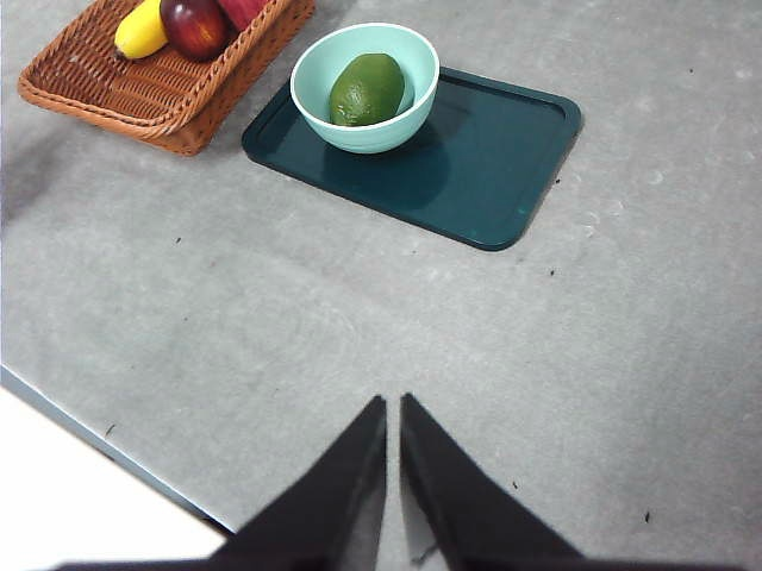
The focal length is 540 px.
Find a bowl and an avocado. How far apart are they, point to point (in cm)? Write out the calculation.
Bowl: pixel (412, 54), depth ≈ 45.4 cm
Avocado: pixel (366, 87), depth ≈ 43.6 cm
Offset across the image ≈ 5.1 cm
Depth offset = 45.4 − 43.6 = 1.8 cm
Straight-line distance = √(offset across the image² + depth offset²) = √(5.1² + 1.8²) = 5.4 cm
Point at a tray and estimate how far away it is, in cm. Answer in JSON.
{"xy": [500, 155], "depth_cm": 45.0}
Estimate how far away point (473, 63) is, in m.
0.52
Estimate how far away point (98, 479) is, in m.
0.36
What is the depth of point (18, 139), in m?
0.54
